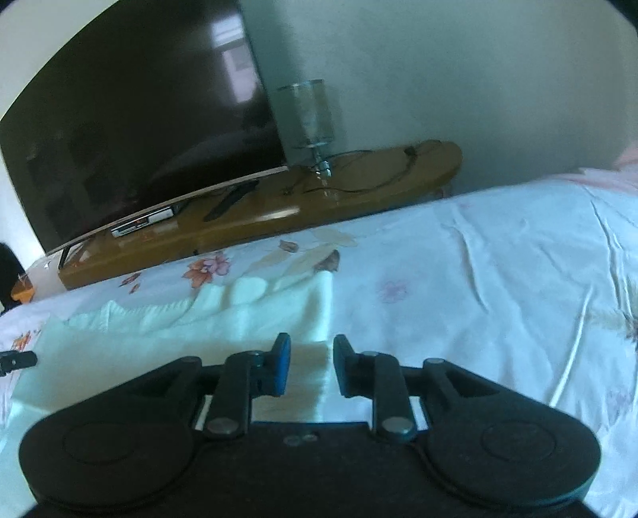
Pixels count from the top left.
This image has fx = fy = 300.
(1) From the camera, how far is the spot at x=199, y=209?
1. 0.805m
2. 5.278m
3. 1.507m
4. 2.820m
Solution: 1
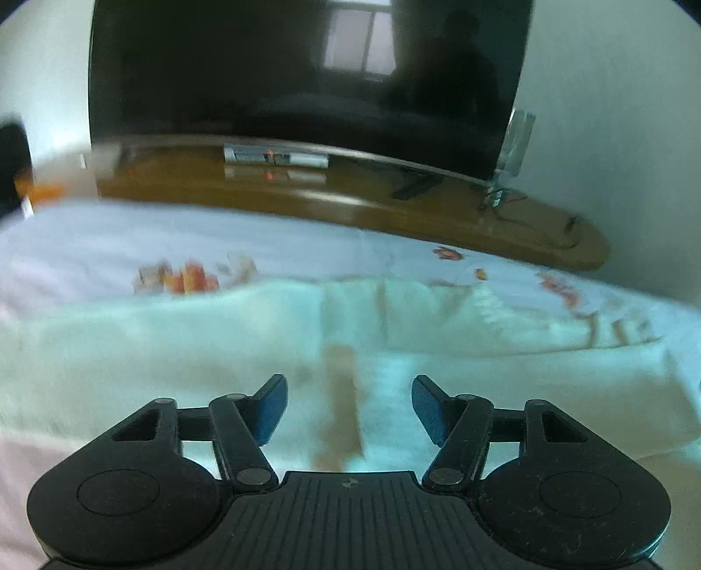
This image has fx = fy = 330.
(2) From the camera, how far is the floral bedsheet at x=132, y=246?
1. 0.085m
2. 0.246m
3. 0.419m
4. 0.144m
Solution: 2
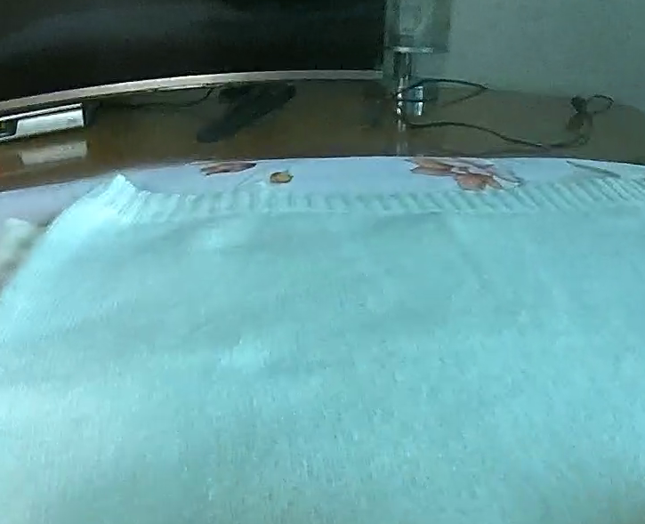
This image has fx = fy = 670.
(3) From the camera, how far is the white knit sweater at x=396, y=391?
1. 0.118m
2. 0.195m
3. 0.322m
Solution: 2
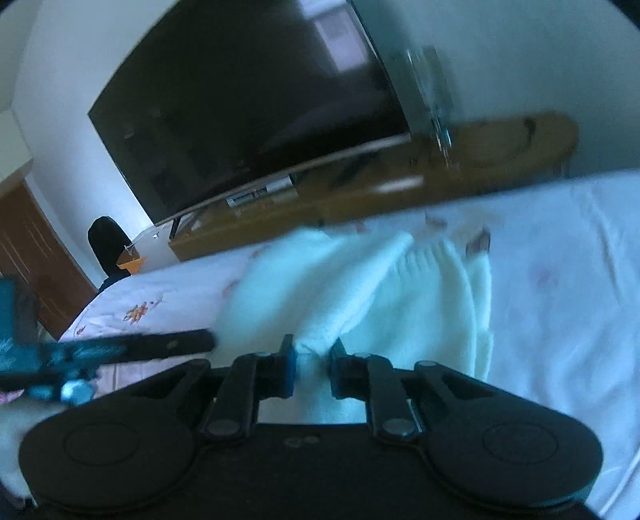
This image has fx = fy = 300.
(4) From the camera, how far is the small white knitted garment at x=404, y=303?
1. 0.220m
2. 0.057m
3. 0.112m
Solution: 1
